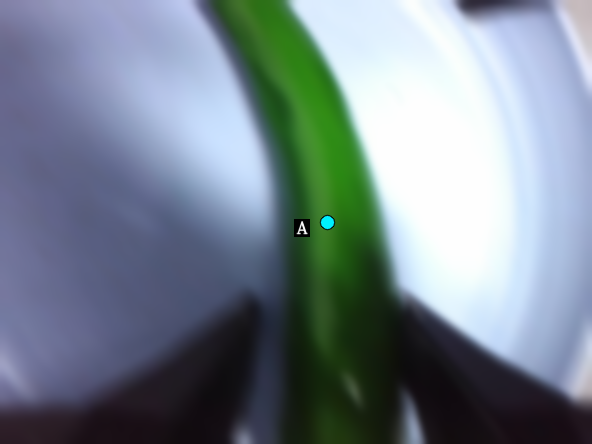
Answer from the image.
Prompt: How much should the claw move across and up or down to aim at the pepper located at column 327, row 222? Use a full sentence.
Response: Depth aside, aligning with the pepper located at column 327, row 222 needs a move of 0.1 cm to the left and 2.1 cm up.

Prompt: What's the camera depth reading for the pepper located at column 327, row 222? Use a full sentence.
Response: From the viewpoint of this photo, the pepper located at column 327, row 222 is 13.8 cm away.

